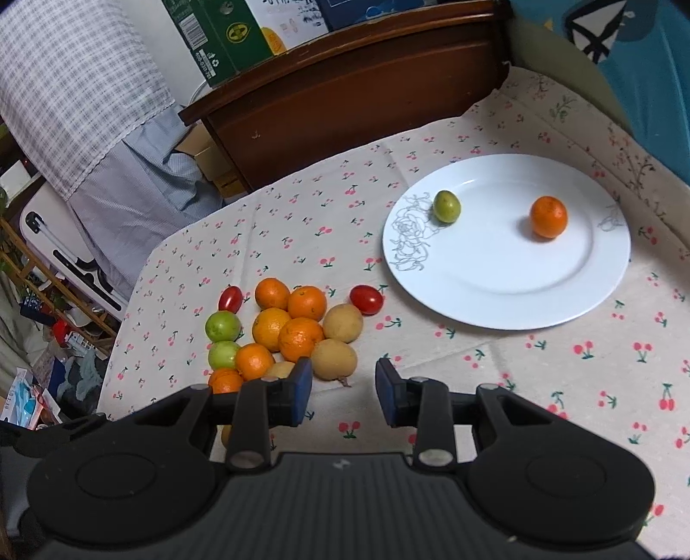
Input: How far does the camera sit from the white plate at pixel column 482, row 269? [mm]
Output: Roughly 214 millimetres
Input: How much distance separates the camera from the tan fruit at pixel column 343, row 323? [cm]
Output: Roughly 21.0 centimetres
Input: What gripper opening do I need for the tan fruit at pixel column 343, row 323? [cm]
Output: Roughly 2.6 centimetres
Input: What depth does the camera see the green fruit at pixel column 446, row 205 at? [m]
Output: Roughly 0.244 metres
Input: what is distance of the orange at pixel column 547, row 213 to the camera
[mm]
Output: Roughly 190 millimetres
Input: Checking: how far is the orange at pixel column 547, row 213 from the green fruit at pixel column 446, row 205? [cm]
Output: Roughly 8.2 centimetres
